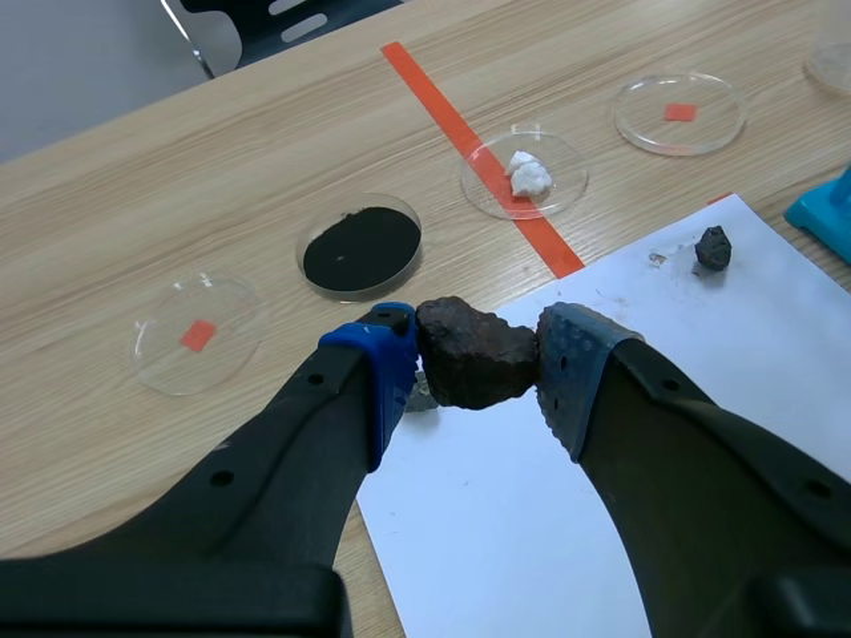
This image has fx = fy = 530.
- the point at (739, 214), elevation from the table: 0 cm
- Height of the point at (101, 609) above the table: 22 cm
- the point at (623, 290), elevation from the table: 0 cm
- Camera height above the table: 27 cm
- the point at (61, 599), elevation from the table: 22 cm
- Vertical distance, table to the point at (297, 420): 19 cm
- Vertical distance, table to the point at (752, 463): 19 cm
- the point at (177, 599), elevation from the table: 22 cm
